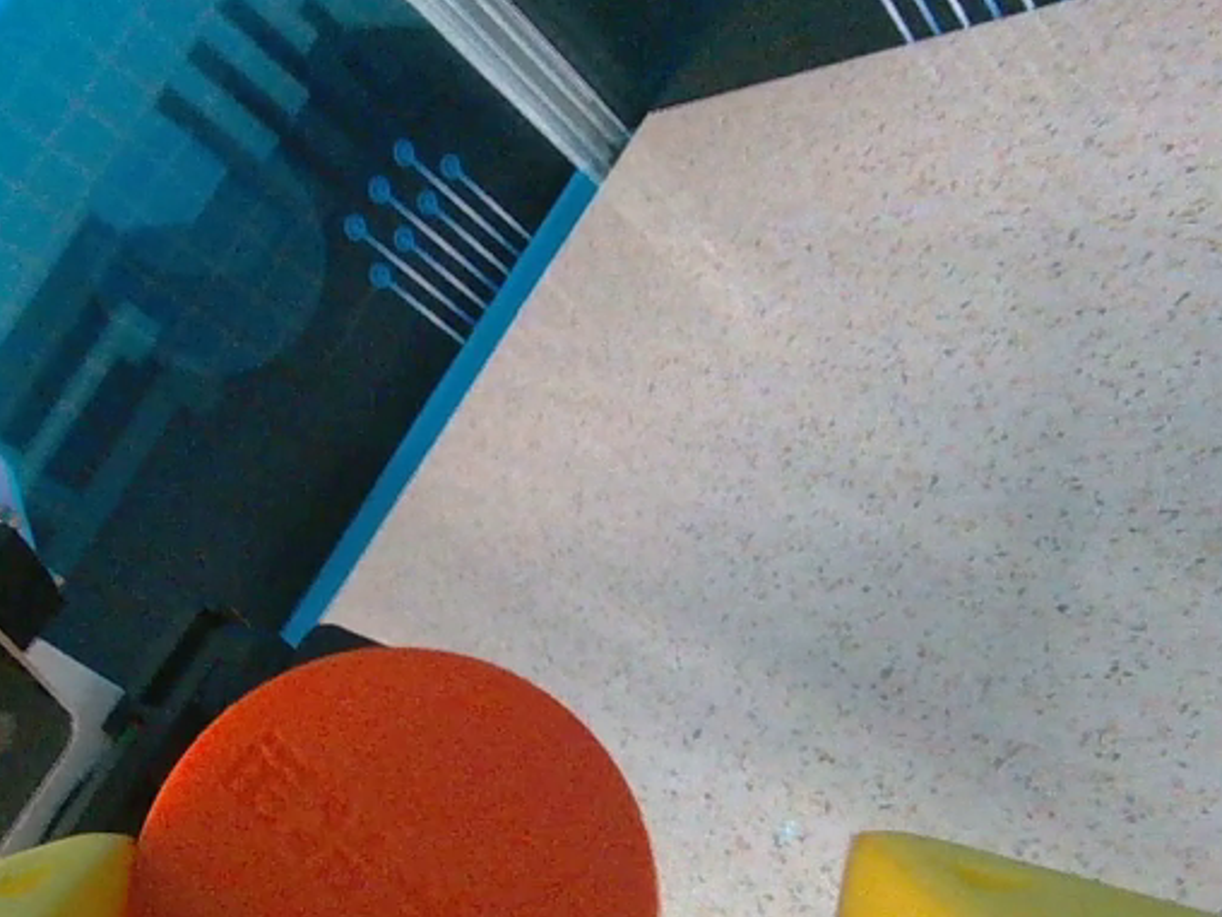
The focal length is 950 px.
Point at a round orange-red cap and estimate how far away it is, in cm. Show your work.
Location: (390, 901)
Opposite edges: (135, 874), (653, 874)
Size in pixels = 653 - 135 = 518 px
Physical size ~ 4.9 cm
Distance from the camera = focal length * physical size / size in pixels = 950 * 4.9 / 518 = 9.0 cm
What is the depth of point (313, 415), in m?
0.784
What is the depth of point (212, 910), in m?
0.086
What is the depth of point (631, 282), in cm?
64.6
